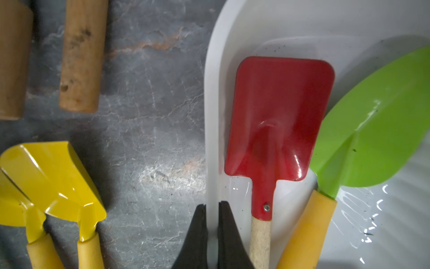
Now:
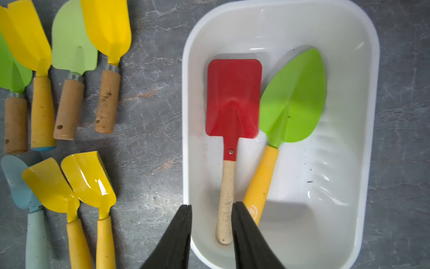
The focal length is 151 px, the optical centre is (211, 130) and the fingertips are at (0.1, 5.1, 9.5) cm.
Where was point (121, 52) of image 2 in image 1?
out of view
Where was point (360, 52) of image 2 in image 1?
out of view
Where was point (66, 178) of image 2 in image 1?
[14, 182]
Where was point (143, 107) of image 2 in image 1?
[152, 69]
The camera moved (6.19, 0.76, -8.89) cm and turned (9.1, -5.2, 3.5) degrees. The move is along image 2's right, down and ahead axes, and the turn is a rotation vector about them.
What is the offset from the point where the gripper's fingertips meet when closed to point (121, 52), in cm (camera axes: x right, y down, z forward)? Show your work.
Match in image 1: out of view, so can't triangulate
Depth by eye ≈ 21.4 cm
Right of the camera ≈ -12.9 cm
Down from the camera ≈ -10.3 cm
From the fingertips = (right, down, depth) - fingertips = (-12.9, -10.3, 21.4) - (0.1, 5.1, 9.5) = (-13.0, -15.4, 11.9) cm
Between the fingers? no
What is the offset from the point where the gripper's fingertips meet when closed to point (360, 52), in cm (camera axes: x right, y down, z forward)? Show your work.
Match in image 1: out of view, so can't triangulate
Depth by eye ≈ 13.3 cm
Right of the camera ≈ 13.2 cm
Down from the camera ≈ -6.4 cm
From the fingertips = (right, down, depth) - fingertips = (13.2, -6.4, 13.3) - (0.1, 5.1, 9.5) = (13.1, -11.5, 3.8) cm
Between the fingers? no
